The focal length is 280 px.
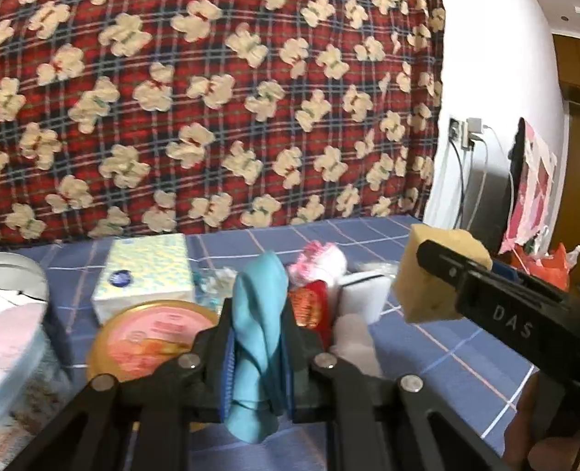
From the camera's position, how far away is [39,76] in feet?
0.753

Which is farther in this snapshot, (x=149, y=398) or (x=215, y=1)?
(x=215, y=1)

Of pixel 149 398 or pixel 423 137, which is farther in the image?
pixel 423 137

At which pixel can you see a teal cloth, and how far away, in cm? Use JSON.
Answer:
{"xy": [258, 326], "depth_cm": 9.5}

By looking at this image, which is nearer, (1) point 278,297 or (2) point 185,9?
(1) point 278,297

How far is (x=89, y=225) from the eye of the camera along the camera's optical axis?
0.372 m

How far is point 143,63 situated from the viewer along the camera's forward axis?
0.311 metres

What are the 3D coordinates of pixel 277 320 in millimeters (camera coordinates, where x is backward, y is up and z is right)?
(-97, -30, -4)

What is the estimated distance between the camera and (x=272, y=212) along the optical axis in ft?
1.785

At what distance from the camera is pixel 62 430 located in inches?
1.50

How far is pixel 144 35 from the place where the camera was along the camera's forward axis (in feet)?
0.953

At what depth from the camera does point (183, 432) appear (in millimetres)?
51

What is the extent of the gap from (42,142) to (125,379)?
377 millimetres

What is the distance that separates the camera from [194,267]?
0.364 meters

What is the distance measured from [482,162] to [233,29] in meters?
0.908

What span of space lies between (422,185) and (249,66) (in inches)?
20.36

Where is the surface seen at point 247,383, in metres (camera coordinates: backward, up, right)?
(-0.086, -0.051, -0.013)

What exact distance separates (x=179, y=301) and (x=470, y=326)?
332 millimetres
